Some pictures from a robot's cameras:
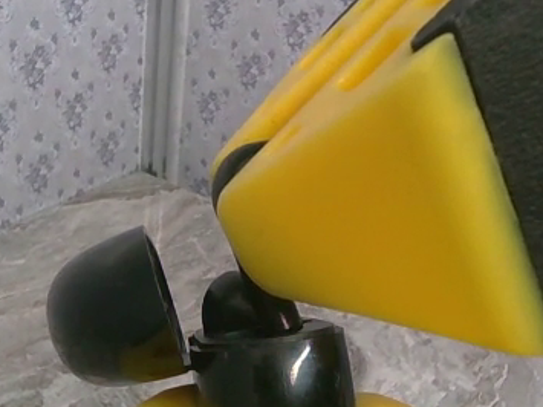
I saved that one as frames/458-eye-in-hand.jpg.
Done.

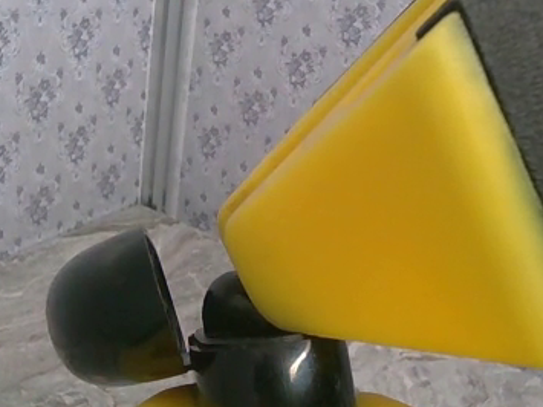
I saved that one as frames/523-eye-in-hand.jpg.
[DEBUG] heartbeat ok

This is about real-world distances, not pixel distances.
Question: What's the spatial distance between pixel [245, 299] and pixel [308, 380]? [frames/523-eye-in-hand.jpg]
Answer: 1.3 cm

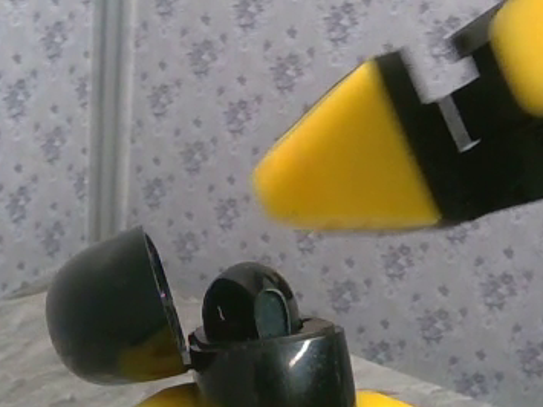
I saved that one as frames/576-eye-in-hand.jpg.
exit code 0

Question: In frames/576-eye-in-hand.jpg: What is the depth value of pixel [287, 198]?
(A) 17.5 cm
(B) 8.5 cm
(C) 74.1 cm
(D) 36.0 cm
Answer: A

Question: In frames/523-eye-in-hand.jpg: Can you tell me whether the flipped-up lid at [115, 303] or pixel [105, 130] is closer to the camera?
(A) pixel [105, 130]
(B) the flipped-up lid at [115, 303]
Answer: B

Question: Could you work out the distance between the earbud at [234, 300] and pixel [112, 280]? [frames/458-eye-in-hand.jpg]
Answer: 1.7 cm

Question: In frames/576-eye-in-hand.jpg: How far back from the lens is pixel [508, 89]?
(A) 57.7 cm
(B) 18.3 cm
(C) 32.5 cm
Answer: B

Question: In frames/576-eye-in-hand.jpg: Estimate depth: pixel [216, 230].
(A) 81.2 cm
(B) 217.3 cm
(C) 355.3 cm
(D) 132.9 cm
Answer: A

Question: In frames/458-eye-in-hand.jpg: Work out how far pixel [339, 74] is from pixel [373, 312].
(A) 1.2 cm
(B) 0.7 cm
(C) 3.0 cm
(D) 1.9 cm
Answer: C

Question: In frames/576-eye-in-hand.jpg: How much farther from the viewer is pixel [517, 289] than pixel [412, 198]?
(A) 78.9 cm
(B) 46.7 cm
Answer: B

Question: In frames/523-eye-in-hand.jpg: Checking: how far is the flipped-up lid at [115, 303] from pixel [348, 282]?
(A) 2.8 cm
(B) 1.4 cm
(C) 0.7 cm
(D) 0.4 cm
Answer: A

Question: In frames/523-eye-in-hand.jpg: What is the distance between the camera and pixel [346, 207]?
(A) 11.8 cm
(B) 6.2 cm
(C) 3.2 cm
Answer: B

